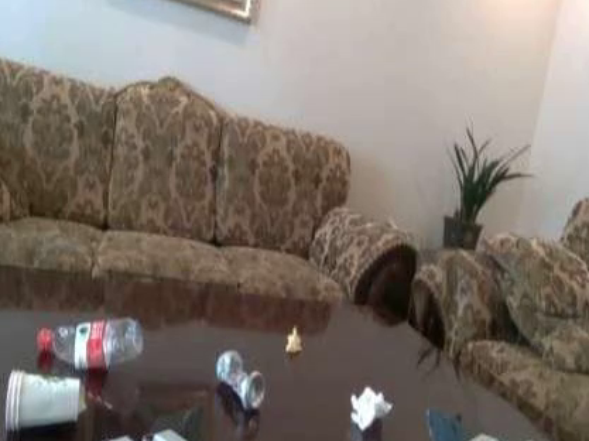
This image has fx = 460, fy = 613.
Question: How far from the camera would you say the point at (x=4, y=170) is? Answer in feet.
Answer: 6.9

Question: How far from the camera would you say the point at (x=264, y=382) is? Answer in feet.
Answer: 3.3

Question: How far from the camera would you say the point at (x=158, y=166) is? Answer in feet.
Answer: 7.7

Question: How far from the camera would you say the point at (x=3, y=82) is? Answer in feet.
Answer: 6.9

